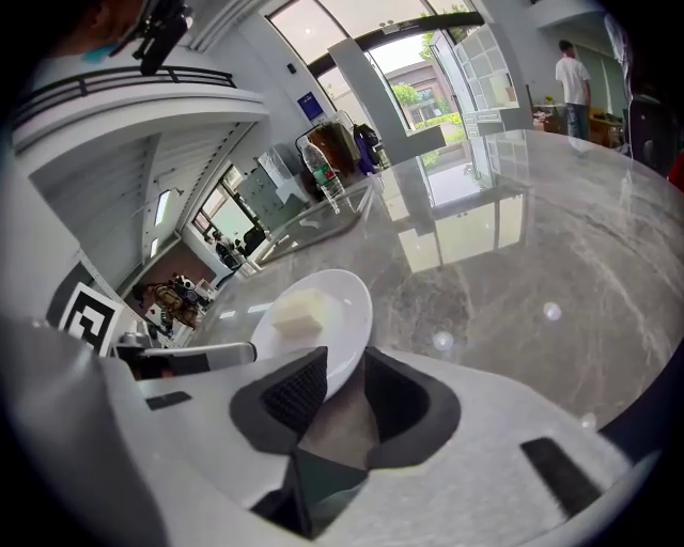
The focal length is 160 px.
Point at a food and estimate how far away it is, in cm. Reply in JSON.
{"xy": [297, 316], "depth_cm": 14.8}
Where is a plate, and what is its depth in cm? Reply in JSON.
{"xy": [345, 333], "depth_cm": 13.6}
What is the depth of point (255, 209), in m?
3.161
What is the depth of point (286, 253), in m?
0.368
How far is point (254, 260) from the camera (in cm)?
51.4
